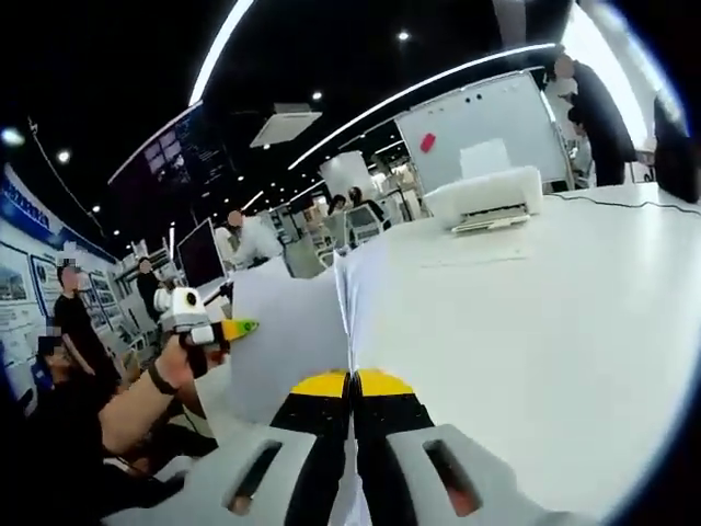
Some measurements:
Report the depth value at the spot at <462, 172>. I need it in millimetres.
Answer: 847 mm from the camera.
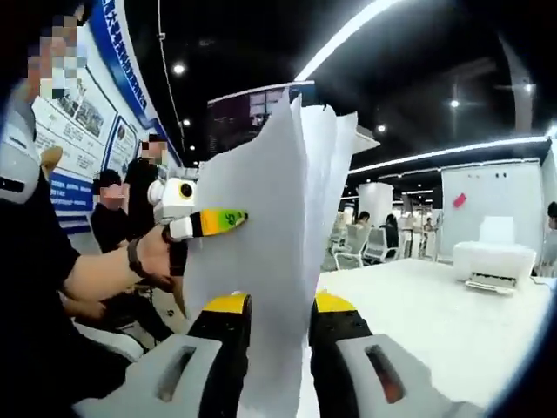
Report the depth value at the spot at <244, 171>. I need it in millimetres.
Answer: 185 mm from the camera.
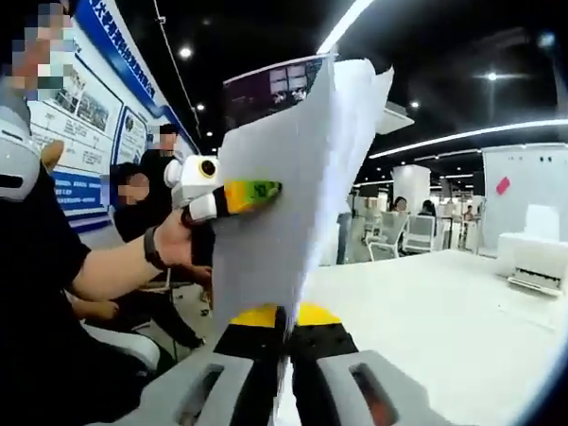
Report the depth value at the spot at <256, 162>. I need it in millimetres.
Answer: 174 mm from the camera.
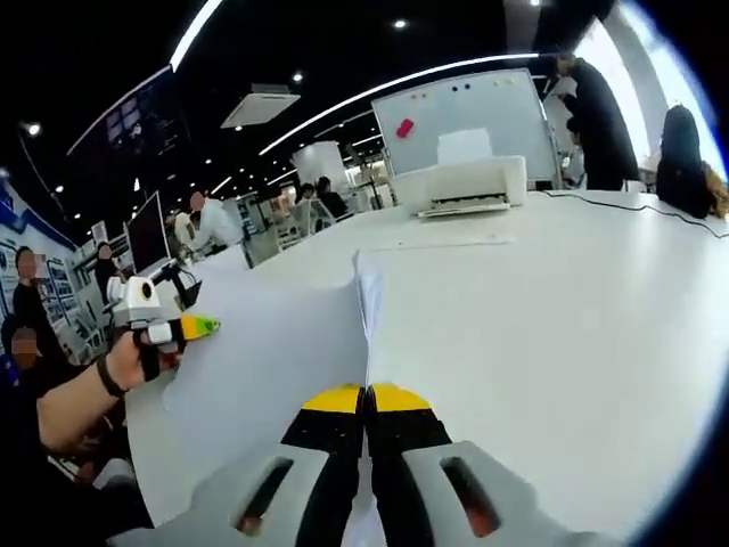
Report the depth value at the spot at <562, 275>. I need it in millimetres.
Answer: 223 mm from the camera.
